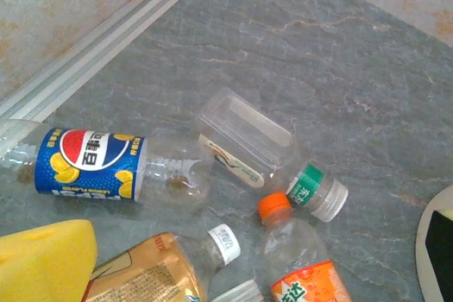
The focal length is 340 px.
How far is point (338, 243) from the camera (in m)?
0.341
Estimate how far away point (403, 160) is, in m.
0.415
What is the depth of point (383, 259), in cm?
34.3
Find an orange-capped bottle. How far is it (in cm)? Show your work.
Location: (305, 280)
Edge pixels: (266, 274), (324, 245)
Size in pixels = √((324 − 266)² + (274 − 245)²) = 65 px
Physical size ≈ 5.4 cm
Depth = focal length × physical size ÷ size in pixels = 340 × 5.4 ÷ 65 = 28.2 cm
